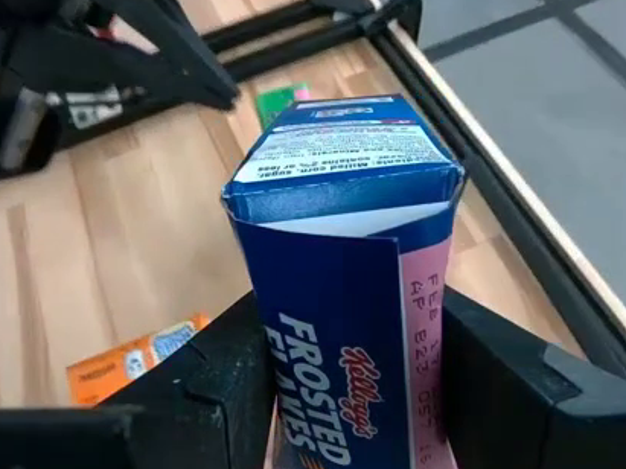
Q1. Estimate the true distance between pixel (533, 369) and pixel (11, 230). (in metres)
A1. It comes to 0.518 metres.

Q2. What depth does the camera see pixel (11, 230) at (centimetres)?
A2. Close to 47.5 centimetres.

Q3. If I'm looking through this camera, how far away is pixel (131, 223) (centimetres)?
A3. It's roughly 46.9 centimetres from the lens.

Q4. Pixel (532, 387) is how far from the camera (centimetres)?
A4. Somewhere near 6.3 centimetres.

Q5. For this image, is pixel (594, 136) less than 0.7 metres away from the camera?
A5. No

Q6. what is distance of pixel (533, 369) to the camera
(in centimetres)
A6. About 6.8 centimetres.

